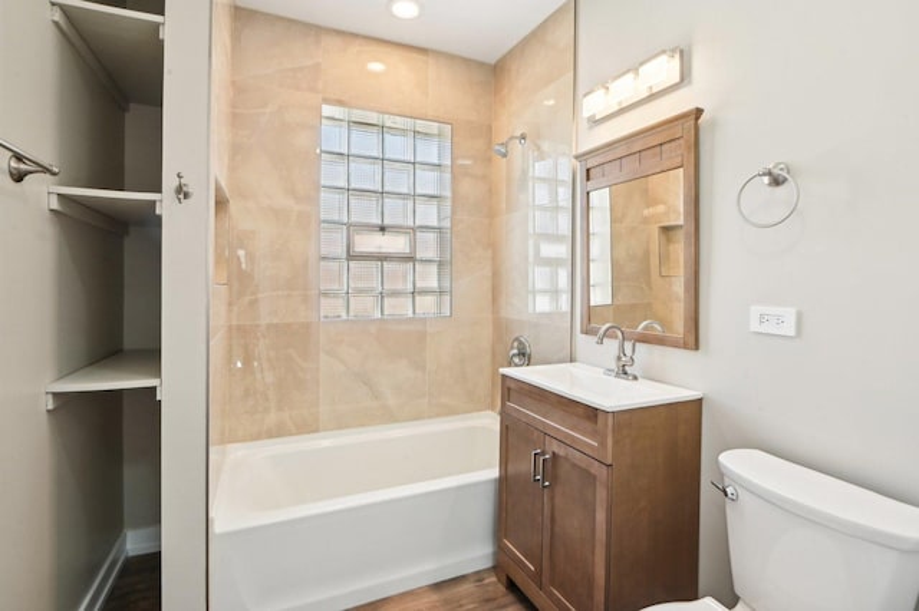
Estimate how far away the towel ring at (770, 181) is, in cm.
140.3
